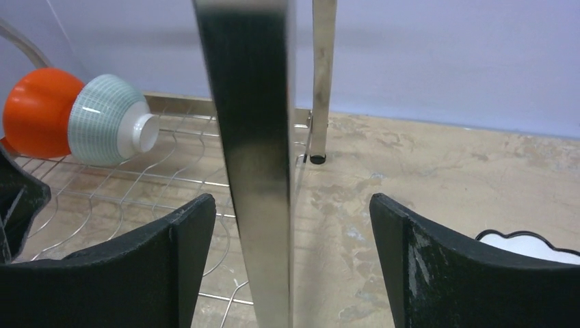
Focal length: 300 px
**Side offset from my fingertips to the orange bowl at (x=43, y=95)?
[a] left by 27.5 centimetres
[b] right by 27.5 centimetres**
[a] left by 27.5 centimetres

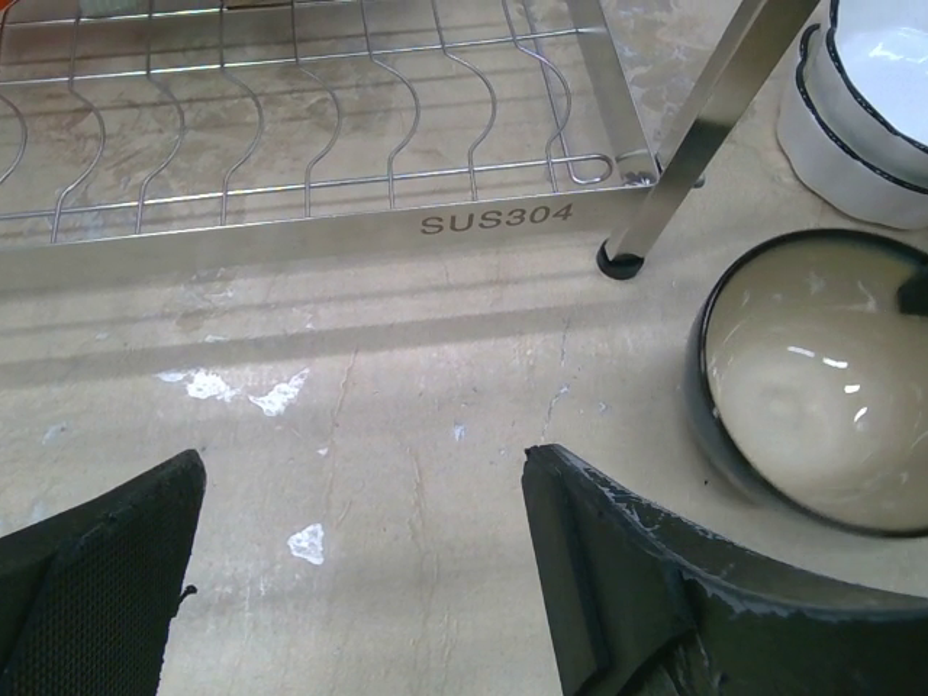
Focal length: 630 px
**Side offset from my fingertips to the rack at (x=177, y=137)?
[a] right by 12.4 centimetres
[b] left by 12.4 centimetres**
[b] left by 12.4 centimetres

